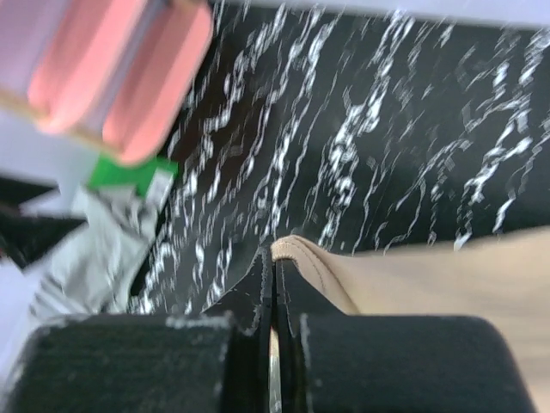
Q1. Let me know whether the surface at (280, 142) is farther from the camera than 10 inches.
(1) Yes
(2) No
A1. (1)

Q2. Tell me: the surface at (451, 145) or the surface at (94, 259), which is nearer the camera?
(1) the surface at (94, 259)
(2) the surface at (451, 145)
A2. (2)

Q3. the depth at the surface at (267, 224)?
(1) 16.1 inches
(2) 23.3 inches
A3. (2)

